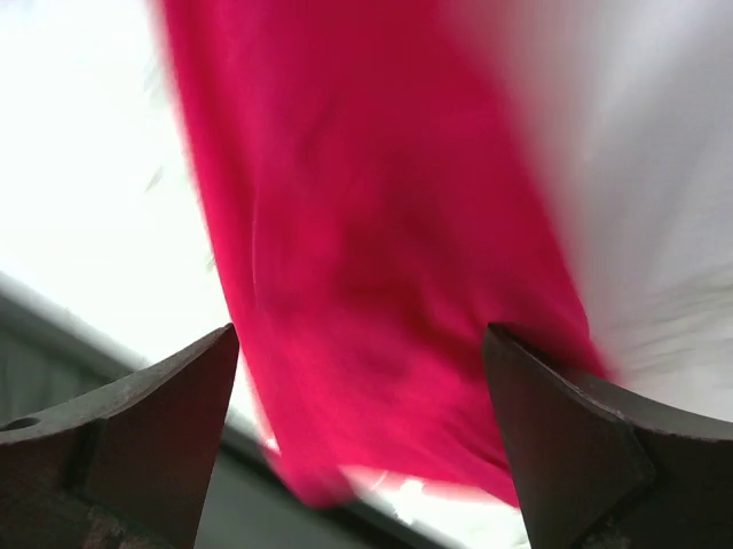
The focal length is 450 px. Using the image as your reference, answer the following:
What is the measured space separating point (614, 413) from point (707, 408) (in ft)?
0.297

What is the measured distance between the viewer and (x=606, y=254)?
13.3 centimetres

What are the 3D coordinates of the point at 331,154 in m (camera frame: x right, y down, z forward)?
(-0.010, -0.039, 0.143)

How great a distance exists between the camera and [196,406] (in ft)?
0.372

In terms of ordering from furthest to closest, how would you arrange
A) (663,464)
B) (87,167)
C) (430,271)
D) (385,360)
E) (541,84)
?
1. (87,167)
2. (385,360)
3. (430,271)
4. (541,84)
5. (663,464)

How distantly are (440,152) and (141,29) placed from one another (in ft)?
0.384

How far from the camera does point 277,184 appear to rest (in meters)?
0.153

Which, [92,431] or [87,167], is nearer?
[92,431]

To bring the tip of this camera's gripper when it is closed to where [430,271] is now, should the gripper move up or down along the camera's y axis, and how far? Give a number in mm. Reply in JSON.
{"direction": "up", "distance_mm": 22}

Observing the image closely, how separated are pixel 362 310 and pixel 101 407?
0.311 feet

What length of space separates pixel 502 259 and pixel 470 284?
0.51 inches

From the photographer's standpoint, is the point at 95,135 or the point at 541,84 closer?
the point at 541,84

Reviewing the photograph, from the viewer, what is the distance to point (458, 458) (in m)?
0.175

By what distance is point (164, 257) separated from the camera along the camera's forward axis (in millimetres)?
197

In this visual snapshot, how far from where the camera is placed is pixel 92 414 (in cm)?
7.9

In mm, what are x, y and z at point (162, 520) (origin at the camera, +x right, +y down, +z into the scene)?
(-43, 52, 94)

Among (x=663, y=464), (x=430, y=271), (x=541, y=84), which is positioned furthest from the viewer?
(x=430, y=271)

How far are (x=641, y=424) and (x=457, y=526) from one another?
15.3cm

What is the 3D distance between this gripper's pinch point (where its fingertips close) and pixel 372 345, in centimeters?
2.0

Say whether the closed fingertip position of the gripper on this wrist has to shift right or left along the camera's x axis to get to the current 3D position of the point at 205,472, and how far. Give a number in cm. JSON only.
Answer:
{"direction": "left", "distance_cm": 4.1}

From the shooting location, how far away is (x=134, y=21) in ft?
0.519

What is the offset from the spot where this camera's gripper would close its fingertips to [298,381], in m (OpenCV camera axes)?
(-0.026, 0.024, 0.040)

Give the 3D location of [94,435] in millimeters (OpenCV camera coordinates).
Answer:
(-43, 26, 71)

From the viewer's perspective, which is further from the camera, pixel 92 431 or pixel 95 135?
pixel 95 135

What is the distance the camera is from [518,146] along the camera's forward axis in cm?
13.0

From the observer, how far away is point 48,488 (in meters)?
0.061

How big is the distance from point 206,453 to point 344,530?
0.447 ft
